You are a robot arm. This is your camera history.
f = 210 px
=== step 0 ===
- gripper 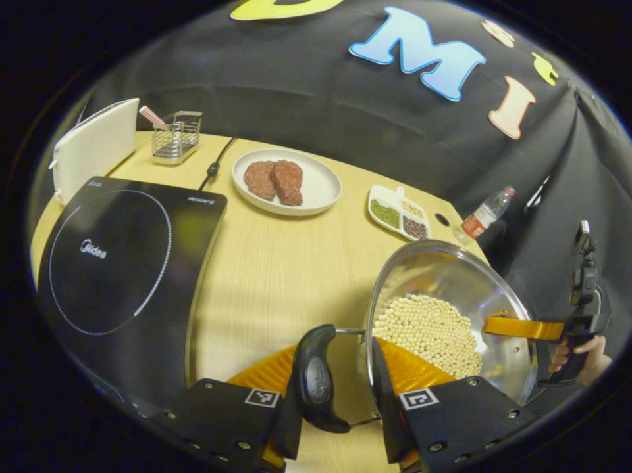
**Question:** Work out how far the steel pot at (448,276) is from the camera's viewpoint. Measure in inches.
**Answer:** The camera is 8.6 inches from the steel pot at (448,276).

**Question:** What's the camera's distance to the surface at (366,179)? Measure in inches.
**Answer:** That's 22.1 inches.

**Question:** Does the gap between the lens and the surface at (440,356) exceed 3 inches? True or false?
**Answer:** True.

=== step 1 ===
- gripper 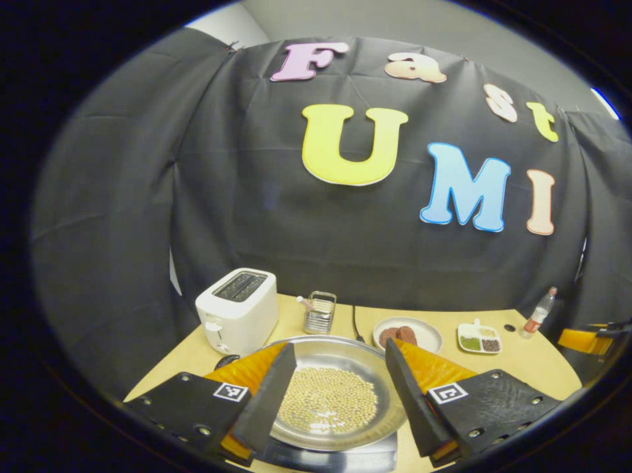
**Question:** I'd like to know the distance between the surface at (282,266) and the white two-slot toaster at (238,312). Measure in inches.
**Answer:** Around 14.5 inches, point to point.

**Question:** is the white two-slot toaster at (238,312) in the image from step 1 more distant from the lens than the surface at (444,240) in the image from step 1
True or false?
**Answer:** False.

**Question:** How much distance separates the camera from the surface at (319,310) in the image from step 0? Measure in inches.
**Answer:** Maybe 9.7 inches.

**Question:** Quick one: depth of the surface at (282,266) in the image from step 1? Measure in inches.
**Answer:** It's about 28.8 inches away.

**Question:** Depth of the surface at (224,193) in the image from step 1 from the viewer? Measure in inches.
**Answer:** 27.5 inches, roughly.

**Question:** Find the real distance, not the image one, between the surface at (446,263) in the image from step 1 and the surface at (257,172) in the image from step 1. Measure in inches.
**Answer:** About 29.6 inches apart.

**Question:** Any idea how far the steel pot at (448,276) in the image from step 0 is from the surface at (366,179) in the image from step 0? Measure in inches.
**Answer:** 16.6 inches

